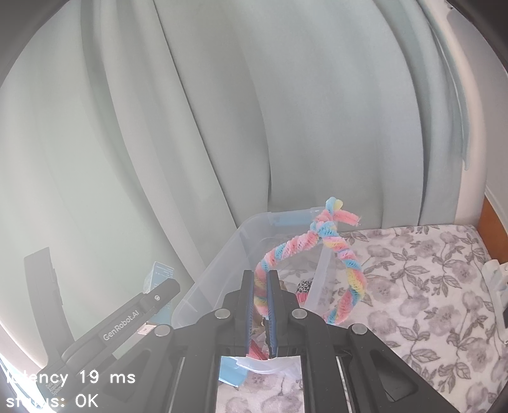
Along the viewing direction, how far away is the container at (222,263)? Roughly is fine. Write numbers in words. thirty-seven centimetres
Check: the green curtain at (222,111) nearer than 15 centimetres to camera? no
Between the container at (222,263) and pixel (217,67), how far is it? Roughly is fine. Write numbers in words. forty-one centimetres
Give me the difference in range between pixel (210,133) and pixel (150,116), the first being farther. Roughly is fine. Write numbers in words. nine centimetres
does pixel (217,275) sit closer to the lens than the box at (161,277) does no
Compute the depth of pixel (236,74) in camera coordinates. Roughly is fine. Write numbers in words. thirty-one centimetres
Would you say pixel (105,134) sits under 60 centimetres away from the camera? yes
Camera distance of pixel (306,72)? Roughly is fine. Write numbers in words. twenty-seven centimetres
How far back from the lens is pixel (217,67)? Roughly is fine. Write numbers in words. thirty-one centimetres
